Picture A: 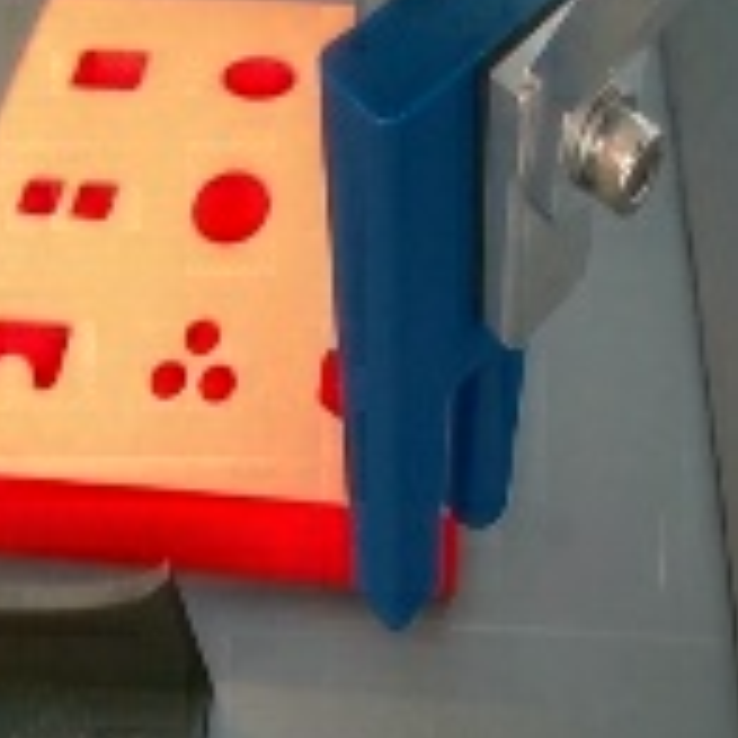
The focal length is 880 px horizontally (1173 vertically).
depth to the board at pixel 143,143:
0.424 m
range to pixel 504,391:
0.166 m
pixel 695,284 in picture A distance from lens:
0.432 m
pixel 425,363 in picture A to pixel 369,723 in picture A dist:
0.225 m
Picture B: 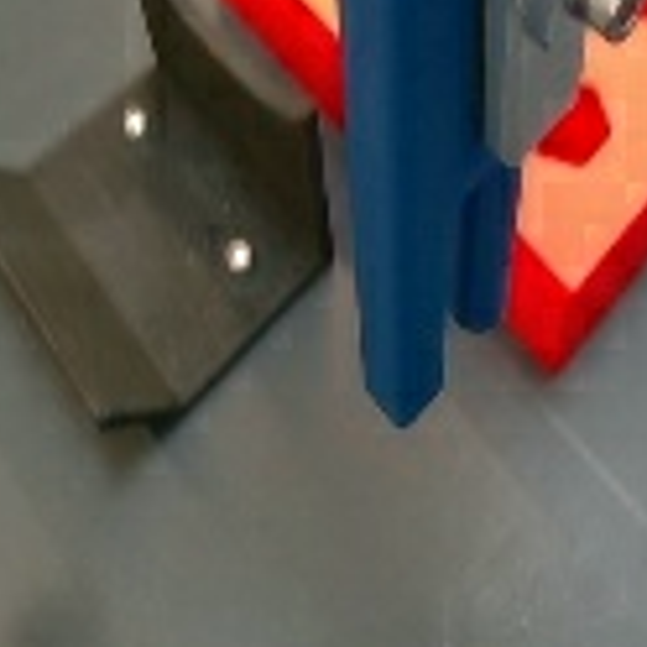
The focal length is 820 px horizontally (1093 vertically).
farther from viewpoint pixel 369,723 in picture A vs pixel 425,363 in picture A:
pixel 369,723 in picture A
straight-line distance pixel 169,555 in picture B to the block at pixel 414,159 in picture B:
0.207 m
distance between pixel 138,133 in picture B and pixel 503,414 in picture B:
0.186 m
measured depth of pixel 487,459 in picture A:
0.174 m
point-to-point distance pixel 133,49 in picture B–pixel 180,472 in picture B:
0.171 m
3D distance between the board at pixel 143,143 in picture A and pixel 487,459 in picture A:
0.295 m
